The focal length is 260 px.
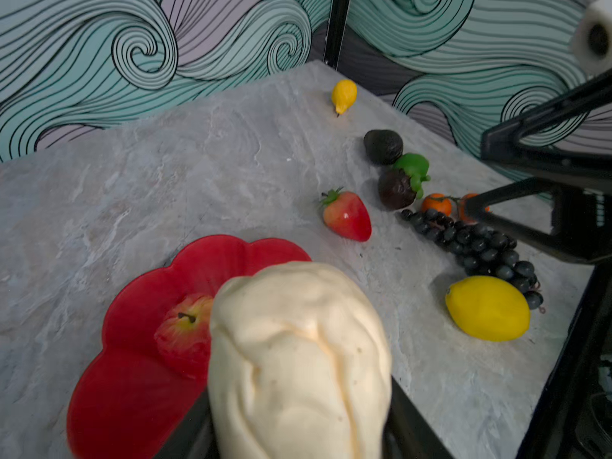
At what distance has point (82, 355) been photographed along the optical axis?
26.0 cm

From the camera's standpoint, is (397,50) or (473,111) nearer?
(473,111)

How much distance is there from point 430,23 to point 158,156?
0.60 meters

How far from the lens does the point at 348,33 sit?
27.44 inches

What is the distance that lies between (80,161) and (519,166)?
1.805ft

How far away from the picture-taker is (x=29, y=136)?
418 millimetres

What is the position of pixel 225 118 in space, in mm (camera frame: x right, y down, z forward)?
(-164, -209, 519)

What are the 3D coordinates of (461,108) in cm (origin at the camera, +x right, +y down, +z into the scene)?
(34.0, -24.8, 58.2)

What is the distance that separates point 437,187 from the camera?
0.47 m

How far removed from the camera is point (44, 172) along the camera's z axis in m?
0.39

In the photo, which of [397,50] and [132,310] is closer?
[132,310]

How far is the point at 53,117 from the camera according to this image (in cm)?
42.6

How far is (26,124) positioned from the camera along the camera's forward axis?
0.41m

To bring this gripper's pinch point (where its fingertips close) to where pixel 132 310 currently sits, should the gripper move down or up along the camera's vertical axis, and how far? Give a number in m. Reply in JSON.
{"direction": "down", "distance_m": 0.022}

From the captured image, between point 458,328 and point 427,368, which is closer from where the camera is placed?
point 427,368

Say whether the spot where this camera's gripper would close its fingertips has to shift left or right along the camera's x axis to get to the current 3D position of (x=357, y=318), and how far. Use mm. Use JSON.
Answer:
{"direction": "right", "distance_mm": 18}

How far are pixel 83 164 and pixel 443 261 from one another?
57.8cm

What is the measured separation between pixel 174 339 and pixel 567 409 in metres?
0.42

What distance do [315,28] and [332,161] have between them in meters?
0.42

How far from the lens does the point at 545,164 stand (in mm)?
116

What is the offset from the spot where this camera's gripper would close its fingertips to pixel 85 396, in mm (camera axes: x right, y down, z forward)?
(-177, 75, 110)

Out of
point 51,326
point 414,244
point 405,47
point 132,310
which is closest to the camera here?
point 132,310

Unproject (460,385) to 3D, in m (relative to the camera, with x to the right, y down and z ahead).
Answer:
(0.173, 0.163, 0.288)

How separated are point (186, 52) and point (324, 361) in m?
0.62

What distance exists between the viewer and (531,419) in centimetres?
28.1

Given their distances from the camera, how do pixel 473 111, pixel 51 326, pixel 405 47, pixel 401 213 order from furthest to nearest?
pixel 405 47, pixel 473 111, pixel 401 213, pixel 51 326

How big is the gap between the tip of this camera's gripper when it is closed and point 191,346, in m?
0.16
